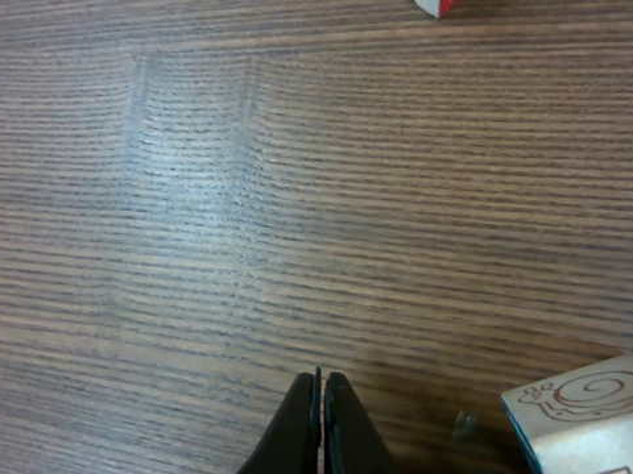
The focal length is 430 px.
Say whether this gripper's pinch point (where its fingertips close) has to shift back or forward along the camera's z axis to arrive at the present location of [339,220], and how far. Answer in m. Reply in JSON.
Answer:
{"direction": "forward", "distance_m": 0.021}

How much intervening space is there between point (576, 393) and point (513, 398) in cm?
1.3

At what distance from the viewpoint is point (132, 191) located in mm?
131

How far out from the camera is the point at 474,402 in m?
0.105

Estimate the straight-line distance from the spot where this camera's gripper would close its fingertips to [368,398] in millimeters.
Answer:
22

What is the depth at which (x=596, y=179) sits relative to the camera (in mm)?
101

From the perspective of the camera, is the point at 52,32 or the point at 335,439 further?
the point at 52,32

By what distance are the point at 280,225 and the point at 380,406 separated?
0.179 ft

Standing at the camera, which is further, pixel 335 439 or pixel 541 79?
pixel 541 79

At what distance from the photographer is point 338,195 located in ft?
0.380

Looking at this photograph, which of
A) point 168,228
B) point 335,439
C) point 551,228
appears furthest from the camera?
point 168,228

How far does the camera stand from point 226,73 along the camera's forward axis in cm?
12.6

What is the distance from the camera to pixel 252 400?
11.8cm

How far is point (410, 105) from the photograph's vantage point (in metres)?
0.112

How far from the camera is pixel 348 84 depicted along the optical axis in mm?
117

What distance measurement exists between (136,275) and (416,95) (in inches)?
3.78

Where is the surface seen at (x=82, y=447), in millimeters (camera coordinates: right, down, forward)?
(-72, 64, 131)

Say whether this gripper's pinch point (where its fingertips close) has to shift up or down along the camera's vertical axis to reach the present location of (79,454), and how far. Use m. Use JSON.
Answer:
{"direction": "down", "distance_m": 0.032}

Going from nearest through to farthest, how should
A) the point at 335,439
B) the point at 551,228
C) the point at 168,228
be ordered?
the point at 335,439 → the point at 551,228 → the point at 168,228

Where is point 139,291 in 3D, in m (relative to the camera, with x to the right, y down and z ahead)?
(-0.053, 0.016, 0.129)

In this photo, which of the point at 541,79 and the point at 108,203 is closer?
the point at 541,79

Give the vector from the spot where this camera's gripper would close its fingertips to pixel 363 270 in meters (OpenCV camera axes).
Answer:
(0.011, -0.026, 0.018)

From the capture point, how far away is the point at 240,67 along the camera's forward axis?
12.5cm

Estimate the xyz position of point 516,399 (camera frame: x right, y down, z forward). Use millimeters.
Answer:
(45, 36, 95)

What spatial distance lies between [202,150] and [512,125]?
8.5cm

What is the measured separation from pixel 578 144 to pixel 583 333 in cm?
4.6

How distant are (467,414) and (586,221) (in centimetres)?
5.5
